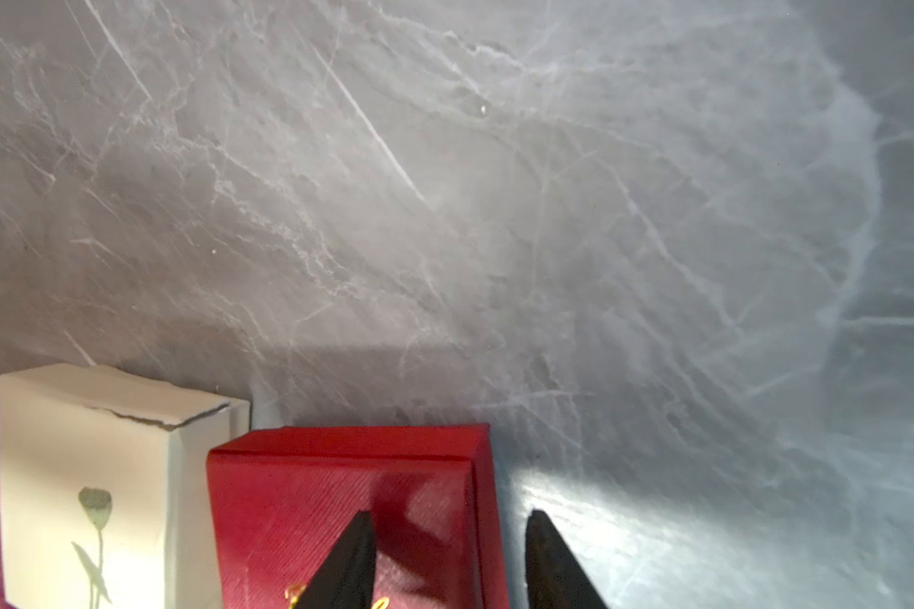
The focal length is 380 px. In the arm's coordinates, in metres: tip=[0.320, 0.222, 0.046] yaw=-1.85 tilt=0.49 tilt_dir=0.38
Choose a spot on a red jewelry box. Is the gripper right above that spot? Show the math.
Red jewelry box: at (299, 483)
Spot straight below the gripper: (451, 532)
Error right in the image ~ -0.043 m
Error up in the image ~ 0.008 m
Image right, in the arm's axes = (cos(yaw), sin(yaw)) = (cos(-1.85), sin(-1.85)) = (-0.276, -0.961)
Image up, in the arm's axes = (-sin(yaw), cos(yaw)) = (0.961, -0.276)
Move = error right * image right + error up * image up = -0.043 * (-0.276, -0.961) + 0.008 * (0.961, -0.276) = (0.020, 0.039) m
New position = tip + move = (0.320, 0.222) + (0.020, 0.039) = (0.340, 0.261) m
Length of the move = sqrt(0.020**2 + 0.039**2) = 0.044 m
Lined up (within 0.02 m)? 0.044 >= 0.02, so no
